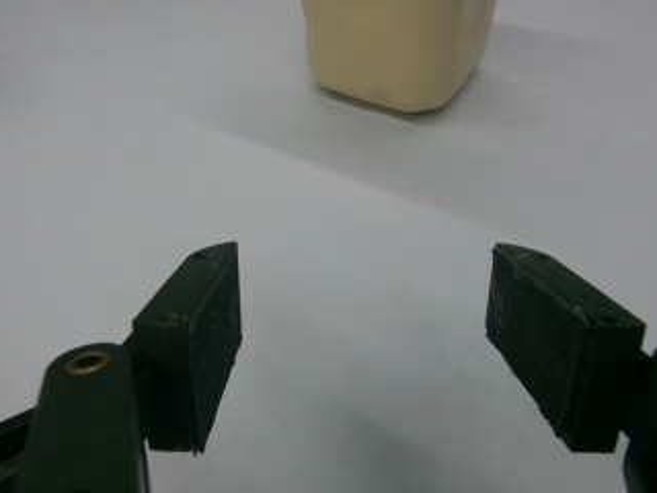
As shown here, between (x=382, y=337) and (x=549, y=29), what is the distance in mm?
256

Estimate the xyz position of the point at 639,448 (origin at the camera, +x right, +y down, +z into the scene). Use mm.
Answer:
(45, 30, 65)

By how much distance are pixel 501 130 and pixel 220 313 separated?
19.1 centimetres

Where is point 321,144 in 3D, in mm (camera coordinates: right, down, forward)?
(-4, -51, 223)

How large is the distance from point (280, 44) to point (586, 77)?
188mm

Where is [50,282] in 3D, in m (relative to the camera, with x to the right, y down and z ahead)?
(-0.109, 0.014, 0.175)

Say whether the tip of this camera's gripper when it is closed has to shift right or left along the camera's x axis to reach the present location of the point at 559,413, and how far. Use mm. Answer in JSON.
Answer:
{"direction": "right", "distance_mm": 30}

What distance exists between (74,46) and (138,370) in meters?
0.321

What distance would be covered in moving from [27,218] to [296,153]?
126mm

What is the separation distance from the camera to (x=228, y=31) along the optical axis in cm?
31.0

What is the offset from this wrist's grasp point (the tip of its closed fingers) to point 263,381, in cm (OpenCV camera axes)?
(-3.0, 3.7, 3.3)

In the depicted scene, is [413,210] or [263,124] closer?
[413,210]

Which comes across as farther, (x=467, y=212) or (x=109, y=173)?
(x=109, y=173)

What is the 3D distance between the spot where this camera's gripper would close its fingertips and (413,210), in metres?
0.086

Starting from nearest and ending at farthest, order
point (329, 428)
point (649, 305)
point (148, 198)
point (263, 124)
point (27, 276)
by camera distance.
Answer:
point (329, 428) < point (649, 305) < point (27, 276) < point (148, 198) < point (263, 124)

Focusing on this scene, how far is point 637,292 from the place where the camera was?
160 millimetres

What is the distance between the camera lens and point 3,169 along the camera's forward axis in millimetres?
222

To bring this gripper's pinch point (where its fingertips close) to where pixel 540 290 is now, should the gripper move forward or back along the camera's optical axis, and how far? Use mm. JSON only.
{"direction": "back", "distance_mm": 33}

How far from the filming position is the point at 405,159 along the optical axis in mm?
213

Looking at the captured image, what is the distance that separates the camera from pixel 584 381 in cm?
7.0

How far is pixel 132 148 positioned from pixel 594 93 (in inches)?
9.79

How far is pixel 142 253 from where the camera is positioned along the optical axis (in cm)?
18.2

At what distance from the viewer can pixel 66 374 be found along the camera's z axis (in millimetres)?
62

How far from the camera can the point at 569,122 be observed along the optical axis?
22.7 centimetres

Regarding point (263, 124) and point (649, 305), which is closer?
point (649, 305)

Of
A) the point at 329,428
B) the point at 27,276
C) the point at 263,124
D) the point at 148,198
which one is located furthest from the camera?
the point at 263,124

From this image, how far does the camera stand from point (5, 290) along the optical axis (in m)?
0.173
